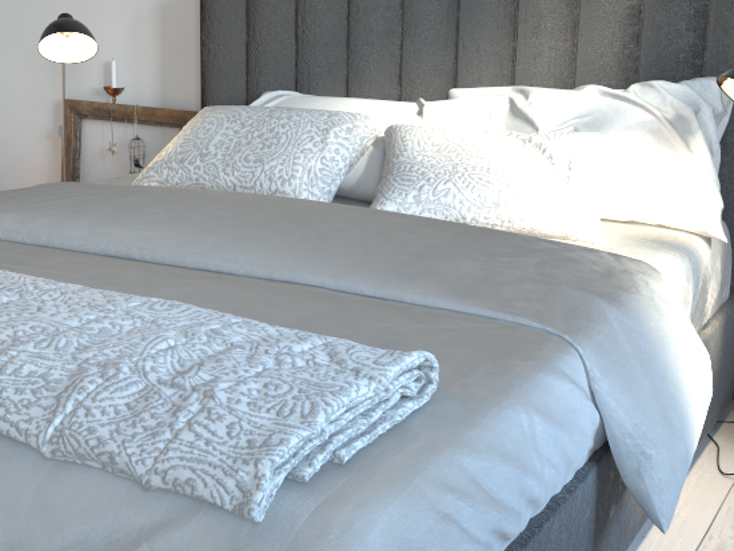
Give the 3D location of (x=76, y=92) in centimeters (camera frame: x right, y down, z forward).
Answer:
(-97, -61, 403)

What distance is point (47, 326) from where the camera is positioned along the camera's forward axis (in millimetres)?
1546

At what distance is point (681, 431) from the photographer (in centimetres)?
192

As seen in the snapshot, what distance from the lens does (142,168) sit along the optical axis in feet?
13.0

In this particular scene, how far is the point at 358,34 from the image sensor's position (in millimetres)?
3303

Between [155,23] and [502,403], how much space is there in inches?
103

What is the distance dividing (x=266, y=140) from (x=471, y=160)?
0.50 metres

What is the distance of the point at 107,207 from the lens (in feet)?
7.62

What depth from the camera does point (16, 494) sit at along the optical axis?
135 cm

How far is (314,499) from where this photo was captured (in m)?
1.24

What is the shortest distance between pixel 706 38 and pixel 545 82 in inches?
17.1

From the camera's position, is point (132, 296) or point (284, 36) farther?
point (284, 36)

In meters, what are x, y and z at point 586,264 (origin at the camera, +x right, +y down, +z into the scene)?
(0.41, -0.02, 2.18)

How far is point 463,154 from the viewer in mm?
2610

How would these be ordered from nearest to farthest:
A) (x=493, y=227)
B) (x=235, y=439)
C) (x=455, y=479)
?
1. (x=235, y=439)
2. (x=455, y=479)
3. (x=493, y=227)

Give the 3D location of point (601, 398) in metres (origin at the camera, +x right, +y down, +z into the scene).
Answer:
(0.36, 0.19, 1.81)

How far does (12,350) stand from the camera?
147 cm

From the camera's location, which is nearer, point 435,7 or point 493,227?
point 493,227

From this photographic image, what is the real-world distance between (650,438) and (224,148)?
1.35 meters

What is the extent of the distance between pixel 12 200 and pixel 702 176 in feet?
4.95

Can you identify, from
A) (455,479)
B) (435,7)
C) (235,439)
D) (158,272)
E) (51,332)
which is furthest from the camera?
(435,7)

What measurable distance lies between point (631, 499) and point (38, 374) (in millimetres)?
1171
